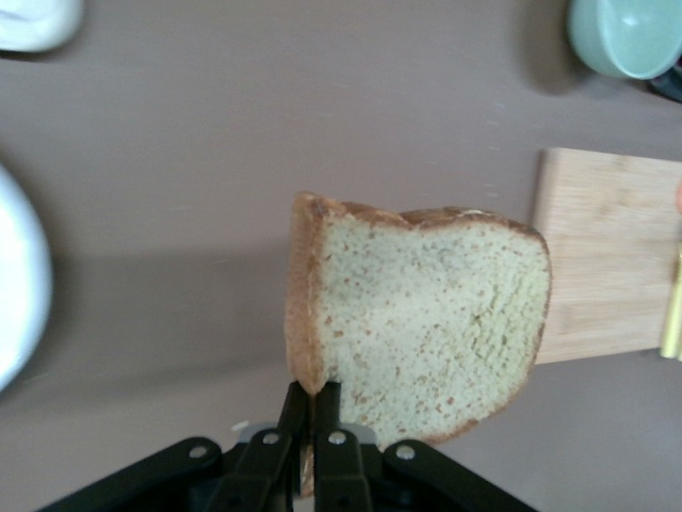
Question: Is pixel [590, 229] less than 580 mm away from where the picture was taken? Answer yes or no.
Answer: yes

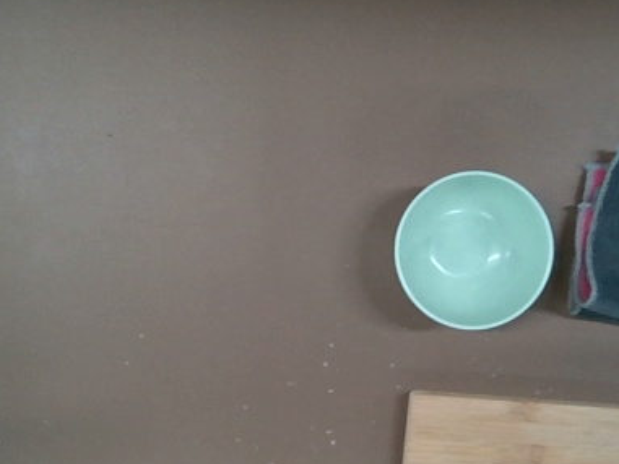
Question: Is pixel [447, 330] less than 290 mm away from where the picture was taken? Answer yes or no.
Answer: no

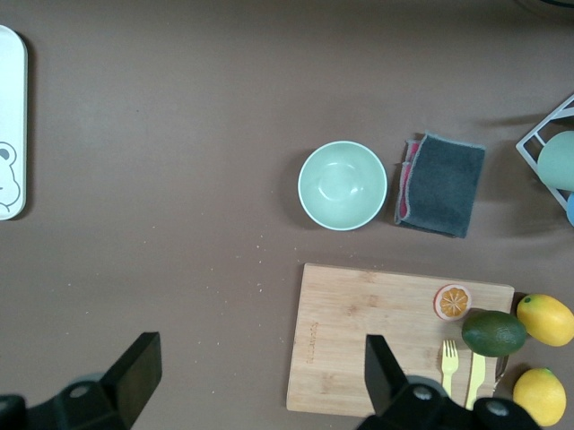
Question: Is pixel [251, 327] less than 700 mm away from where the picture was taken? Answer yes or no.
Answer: yes

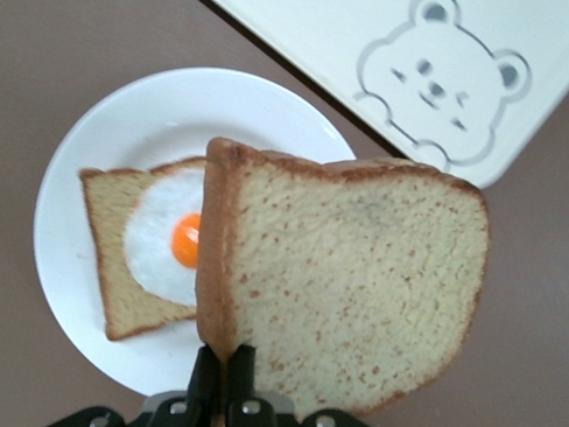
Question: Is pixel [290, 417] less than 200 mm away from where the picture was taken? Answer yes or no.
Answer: yes

